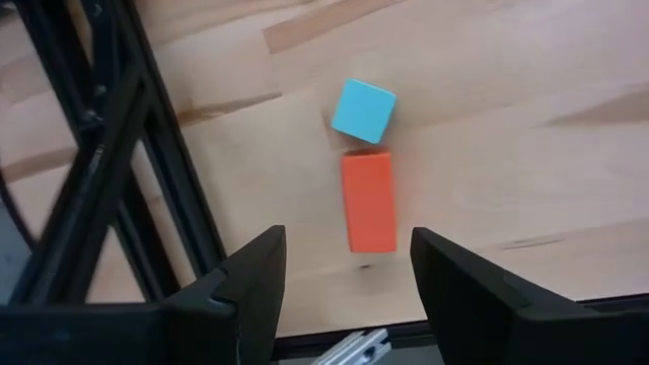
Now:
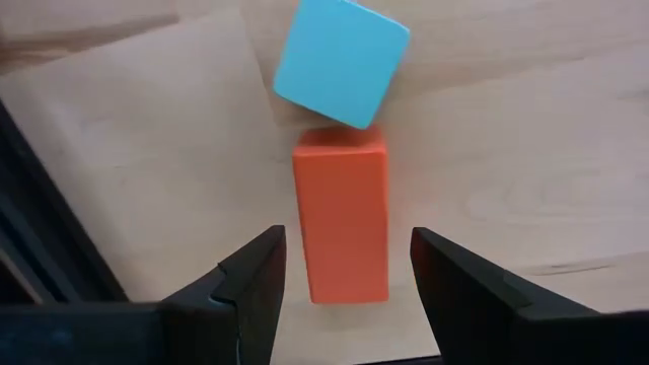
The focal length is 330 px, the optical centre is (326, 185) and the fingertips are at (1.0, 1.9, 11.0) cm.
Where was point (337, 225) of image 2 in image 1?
[364, 201]
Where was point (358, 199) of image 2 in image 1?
[375, 185]
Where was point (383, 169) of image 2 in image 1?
[388, 166]
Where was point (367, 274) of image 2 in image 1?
[383, 233]
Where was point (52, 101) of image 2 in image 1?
[209, 139]
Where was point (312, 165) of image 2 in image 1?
[350, 165]
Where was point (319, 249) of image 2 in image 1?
[355, 217]
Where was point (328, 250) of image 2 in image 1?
[359, 218]
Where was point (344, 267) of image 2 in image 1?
[369, 228]
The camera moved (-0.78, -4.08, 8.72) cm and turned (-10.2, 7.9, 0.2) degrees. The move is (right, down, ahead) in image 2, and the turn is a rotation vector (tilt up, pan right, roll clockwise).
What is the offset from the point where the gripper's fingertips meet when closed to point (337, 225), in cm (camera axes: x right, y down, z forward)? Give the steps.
In image 1: (364, 201)
Lens distortion: small
With the camera's turn undone = (364, 201) rotated by (10.2, -7.9, -0.2) degrees = (318, 142)
Shift in y = 142 - 225 = -83 px
Pixels from centre = 142 - 185 = -43 px
Depth = (focal length × move down - pixels from centre × move ahead) / shift = (330 × (-4.08) - (-43) × 8.72) / (-83) = (-1346.4 - (-374.96)) / (-83) = -971.44 / (-83) = 11.7 cm
Right of the camera = (x - centre x) × depth / focal length = (337 - 326) × 11.7 / 330 = 0.4 cm
Down from the camera = (y - centre y) × depth / focal length = (225 - 185) × 11.7 / 330 = 1.4 cm
Offset = (right, down, depth) - fingertips = (0.4, 1.4, 11.7) - (1.0, 1.9, 11.0) = (-0.6, -0.5, 0.7) cm
Is that point where the fingertips would close? maybe
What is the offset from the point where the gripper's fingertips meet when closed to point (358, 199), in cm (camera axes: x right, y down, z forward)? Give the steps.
In image 1: (375, 185)
Lens distortion: small
With the camera's turn undone = (375, 185) rotated by (10.2, -7.9, -0.2) degrees = (329, 126)
Shift in y = 126 - 199 = -73 px
Pixels from centre = 126 - 185 = -59 px
Depth = (focal length × move down - pixels from centre × move ahead) / shift = (330 × (-4.08) - (-59) × 8.72) / (-73) = (-1346.4 - (-514.48)) / (-73) = -831.92 / (-73) = 11.4 cm
Right of the camera = (x - centre x) × depth / focal length = (358 - 326) × 11.4 / 330 = 1.1 cm
Down from the camera = (y - centre y) × depth / focal length = (199 - 185) × 11.4 / 330 = 0.5 cm
Offset = (right, down, depth) - fingertips = (1.1, 0.5, 11.4) - (1.0, 1.9, 11.0) = (0.1, -1.4, 0.4) cm
Is that point where the fingertips would close? maybe
